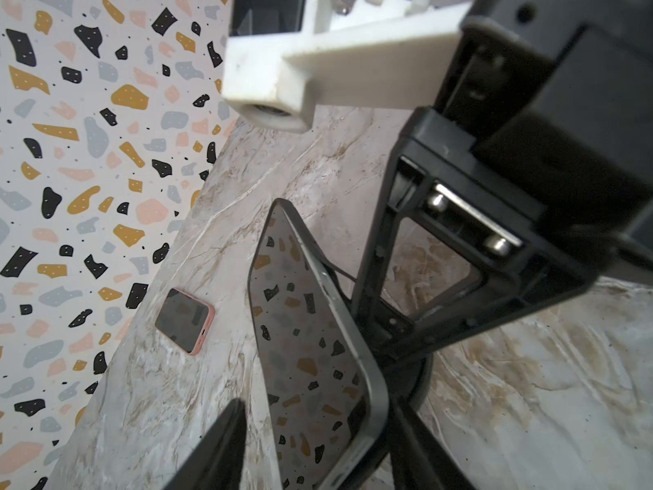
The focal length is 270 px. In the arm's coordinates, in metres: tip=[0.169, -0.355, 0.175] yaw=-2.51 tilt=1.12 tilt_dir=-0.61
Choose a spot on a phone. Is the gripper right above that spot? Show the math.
Phone: pixel (185, 315)
Where the gripper would land: (431, 428)
Offset right in the picture ≈ -0.354 m
Offset up in the picture ≈ 0.158 m
Picture right, in the arm's axes = (cos(yaw), sin(yaw)) = (cos(-2.51), sin(-2.51)) = (-0.807, -0.590)
Picture up, in the arm's axes = (-sin(yaw), cos(yaw)) = (0.590, -0.807)
Move = offset right · picture right + offset up · picture up = -0.354 · (-0.807, -0.590) + 0.158 · (0.590, -0.807) = (0.379, 0.081) m
Target = tip + move = (0.169, -0.355) + (0.379, 0.081) = (0.548, -0.274) m
Distance to move = √(0.379² + 0.081²) = 0.388 m
Lined up (within 0.02 m)? 0.388 ≥ 0.02, so no
